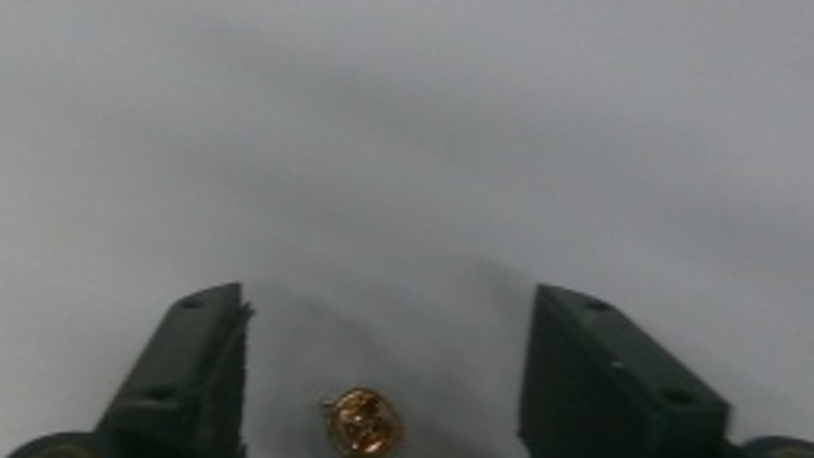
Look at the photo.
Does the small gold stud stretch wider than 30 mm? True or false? False.
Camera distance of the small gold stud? 117 mm.
